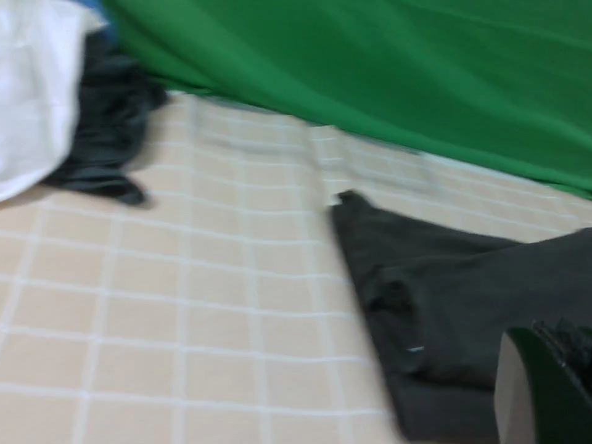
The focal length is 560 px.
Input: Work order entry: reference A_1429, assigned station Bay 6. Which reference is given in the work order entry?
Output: A_1429
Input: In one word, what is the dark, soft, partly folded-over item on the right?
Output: Cloth
Input: Range to the spot @ <491, 290>? I need it in millimeters. Leave out the unit.
Output: 452
Input: how far between the point at <237, 209> and the spot @ <491, 290>
I need it in millimeters. Leave out the unit.
Output: 224
Input: The point at <152, 401> from the point at <581, 298>, distance? I need it in millimeters. Leave out the unit.
Output: 369
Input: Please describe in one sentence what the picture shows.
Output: A dark, partly folded cloth lies on a beige surface with a white grid pattern, with white and black fabric at the upper left, a green drape behind, and part of a gripper at the lower right.
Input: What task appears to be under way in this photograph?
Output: Handling or folding cloth
Input: Compute the depth of the point at <128, 142> in camera coordinates. I need it in millimeters. Leave out the unit.
Output: 490
